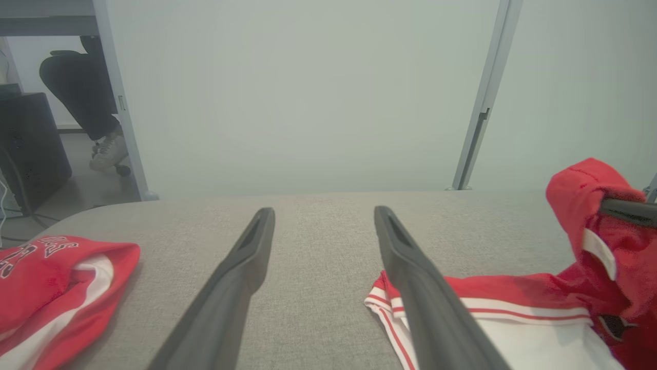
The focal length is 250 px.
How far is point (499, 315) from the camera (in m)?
0.220
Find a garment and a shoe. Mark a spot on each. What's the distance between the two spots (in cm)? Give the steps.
Garment: at (74, 75), depth ≈ 113.2 cm
Shoe: at (113, 149), depth ≈ 138.4 cm
Offset in the image plane ≈ 31.0 cm
Depth offset = 138.4 - 113.2 = 25.2 cm
Straight-line distance = √(offset in the image plane² + depth offset²) = √(31.0² + 25.2²) = 40.0 cm
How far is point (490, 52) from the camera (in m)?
0.692
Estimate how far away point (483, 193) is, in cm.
50.0
